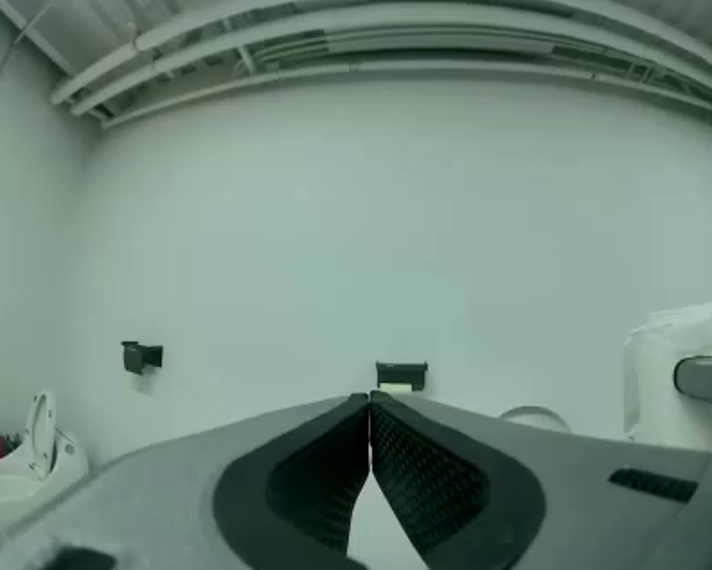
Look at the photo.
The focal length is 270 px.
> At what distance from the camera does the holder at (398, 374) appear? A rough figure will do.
around 93 centimetres
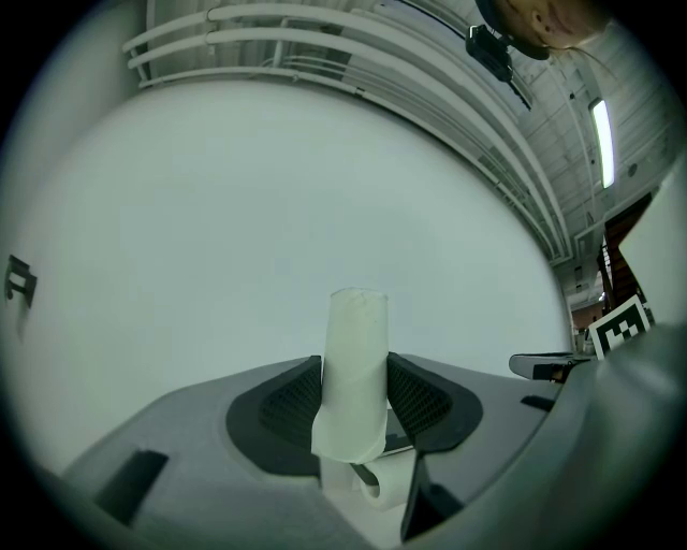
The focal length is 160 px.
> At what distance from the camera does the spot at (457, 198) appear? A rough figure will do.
around 62 centimetres
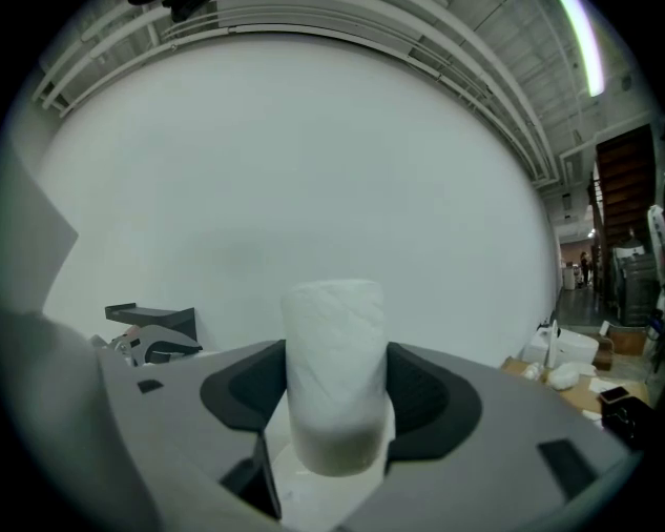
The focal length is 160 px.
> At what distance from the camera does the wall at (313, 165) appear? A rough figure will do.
around 32 centimetres
